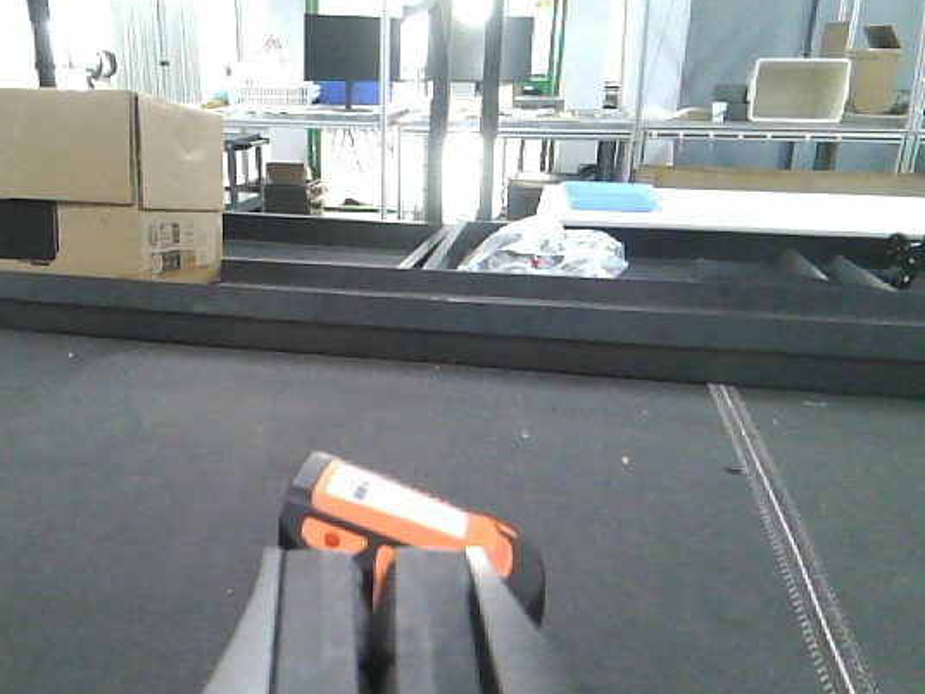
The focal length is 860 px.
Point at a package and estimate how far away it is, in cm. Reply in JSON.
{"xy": [535, 244], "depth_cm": 167.0}
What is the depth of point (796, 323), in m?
0.884
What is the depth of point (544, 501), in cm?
68.8
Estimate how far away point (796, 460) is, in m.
0.755
